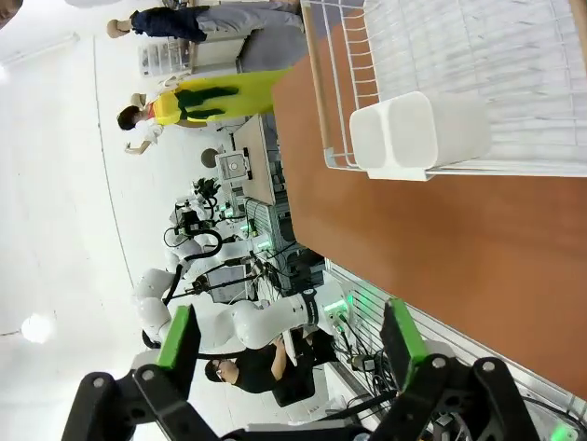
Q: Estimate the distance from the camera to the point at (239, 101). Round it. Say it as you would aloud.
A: Three hundred one centimetres
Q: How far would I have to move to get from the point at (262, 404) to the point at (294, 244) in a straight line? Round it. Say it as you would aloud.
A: Three hundred eighteen centimetres
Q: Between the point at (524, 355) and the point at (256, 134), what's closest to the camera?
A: The point at (524, 355)
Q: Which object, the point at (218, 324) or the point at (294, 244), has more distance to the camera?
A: The point at (294, 244)
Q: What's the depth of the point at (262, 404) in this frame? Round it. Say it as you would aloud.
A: Four hundred twenty-nine centimetres
